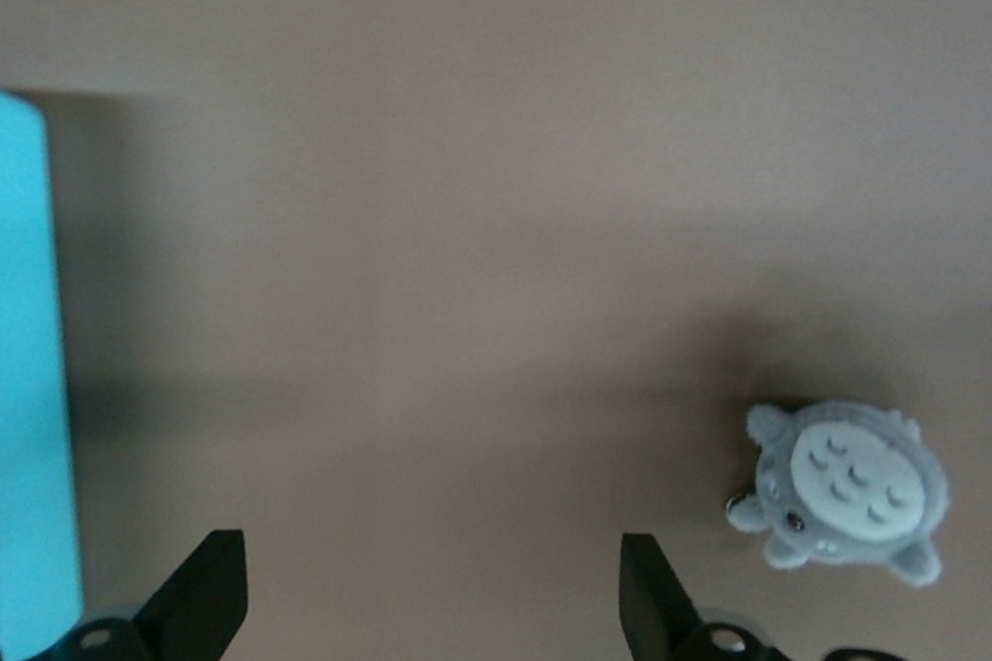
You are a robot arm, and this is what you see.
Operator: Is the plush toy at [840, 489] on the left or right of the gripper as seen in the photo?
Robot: right
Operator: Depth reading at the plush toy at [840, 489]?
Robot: 0.342 meters
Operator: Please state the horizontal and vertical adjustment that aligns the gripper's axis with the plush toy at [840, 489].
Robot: 0.209 meters right, 0.040 meters down
